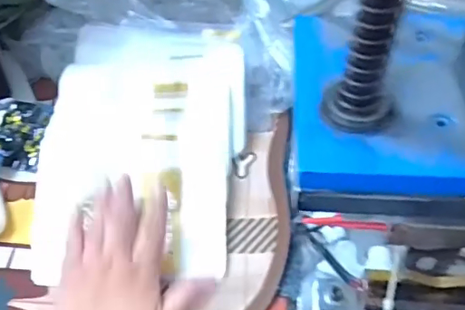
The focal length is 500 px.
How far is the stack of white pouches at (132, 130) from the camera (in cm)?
51.7
